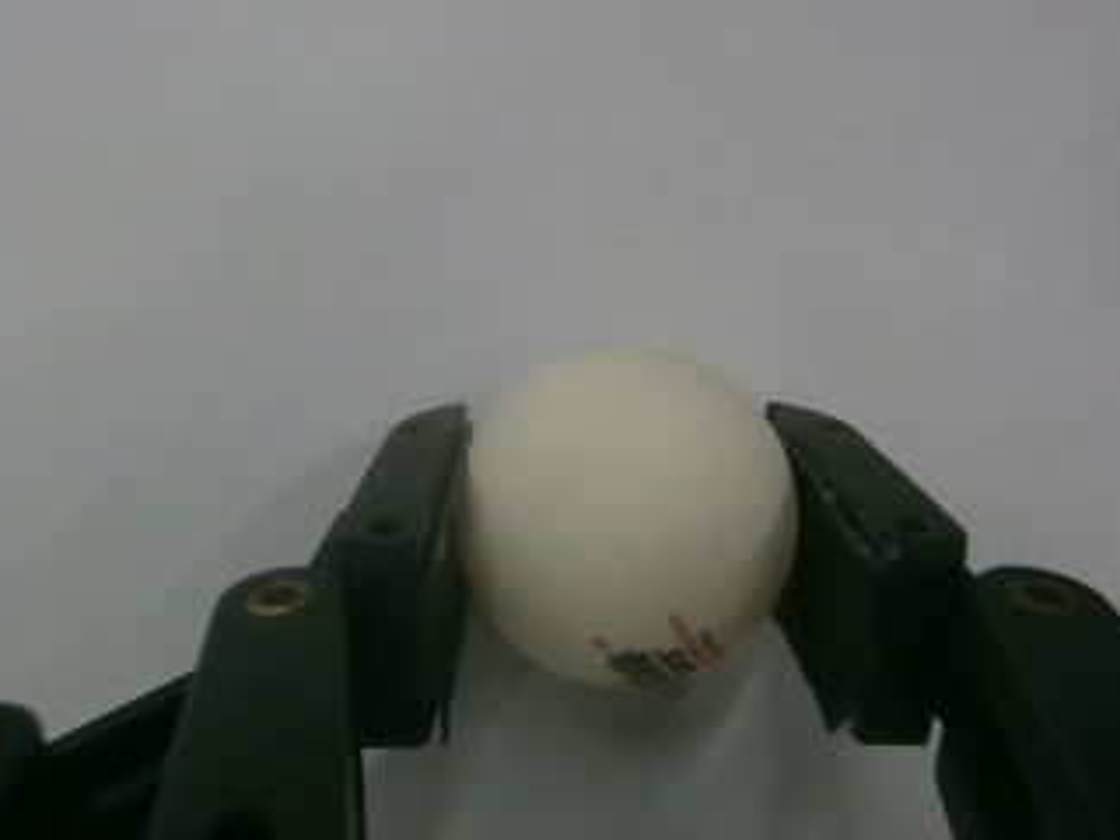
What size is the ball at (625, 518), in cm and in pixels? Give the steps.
Real size ≈ 3.2 cm
Edge pixels: (460, 518), (796, 518)
Size in the image = 796 - 460 = 336 px
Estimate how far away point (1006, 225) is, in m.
0.153
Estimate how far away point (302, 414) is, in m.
0.119
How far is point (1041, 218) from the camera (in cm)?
15.5
